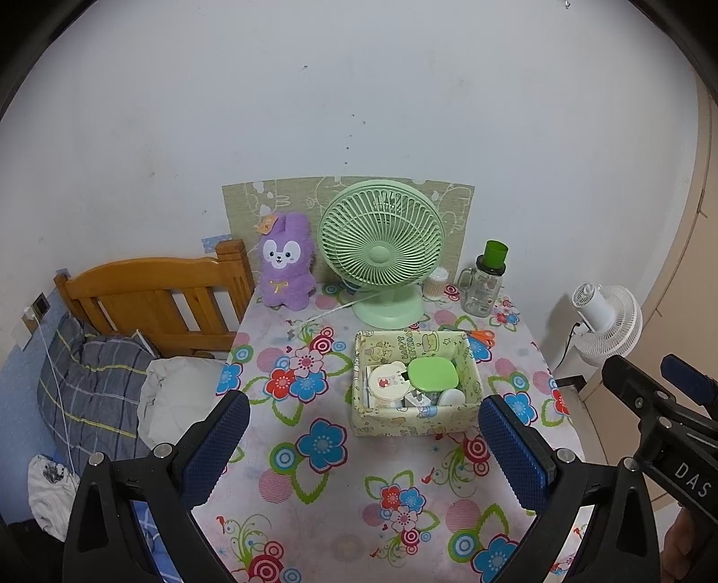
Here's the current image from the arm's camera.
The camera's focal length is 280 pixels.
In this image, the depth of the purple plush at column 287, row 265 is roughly 59 cm.
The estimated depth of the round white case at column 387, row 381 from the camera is 46 cm.
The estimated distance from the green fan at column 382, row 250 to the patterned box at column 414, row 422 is 27 cm.
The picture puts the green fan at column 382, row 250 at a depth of 43 cm.
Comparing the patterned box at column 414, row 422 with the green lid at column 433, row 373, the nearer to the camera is the patterned box.
